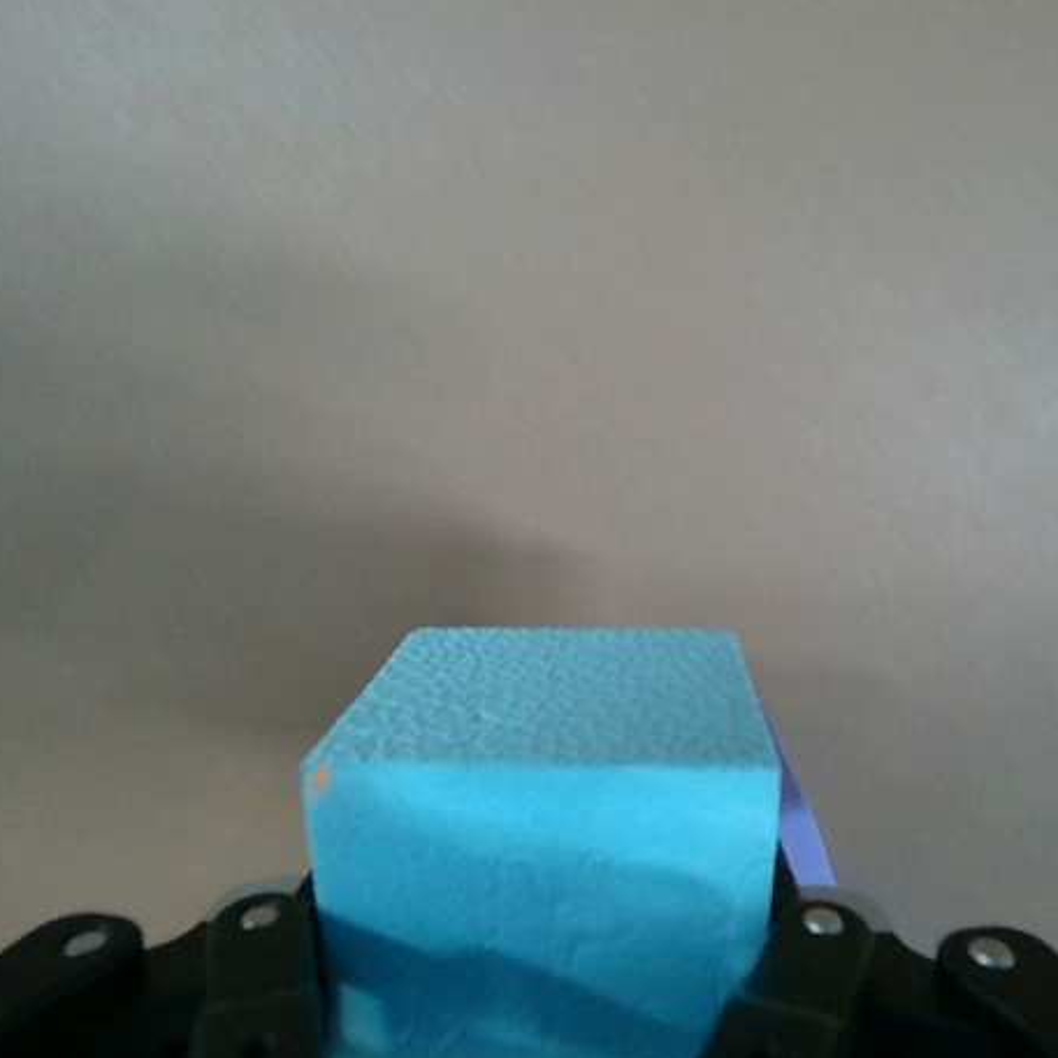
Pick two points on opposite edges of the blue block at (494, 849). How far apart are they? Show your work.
Physical span ≈ 5.7 cm
Edges: (312, 849), (776, 849)
Span in pixels = 776 - 312 = 464 px
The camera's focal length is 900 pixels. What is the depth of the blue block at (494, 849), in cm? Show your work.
Depth = focal length × physical span / span in pixels = 900 × 5.7 / 464 = 11.1 cm
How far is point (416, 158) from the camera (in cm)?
21.6
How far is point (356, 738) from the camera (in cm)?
11.2
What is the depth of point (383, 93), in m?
0.213
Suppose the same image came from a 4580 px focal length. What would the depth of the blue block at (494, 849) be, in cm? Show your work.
Depth = focal length × physical span / span in pixels = 4580 × 5.7 / 464 = 56.3 cm
